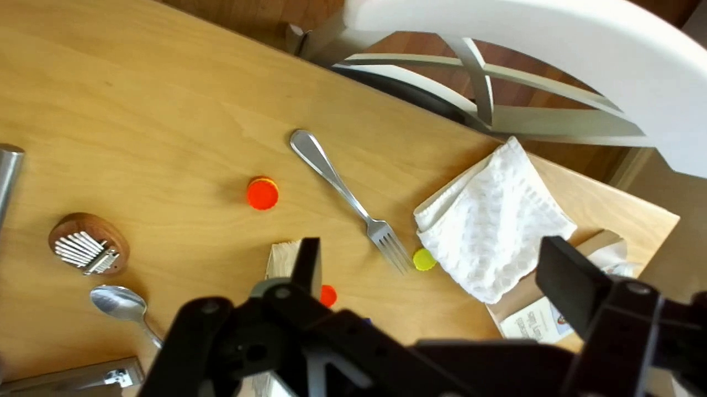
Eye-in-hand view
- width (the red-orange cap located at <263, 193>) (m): 0.031
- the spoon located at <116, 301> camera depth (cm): 42.2
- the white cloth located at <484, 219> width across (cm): 15.2
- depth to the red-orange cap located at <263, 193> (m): 0.413
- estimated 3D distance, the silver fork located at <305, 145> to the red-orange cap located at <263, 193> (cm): 6.6
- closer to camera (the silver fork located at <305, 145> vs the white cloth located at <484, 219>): silver fork
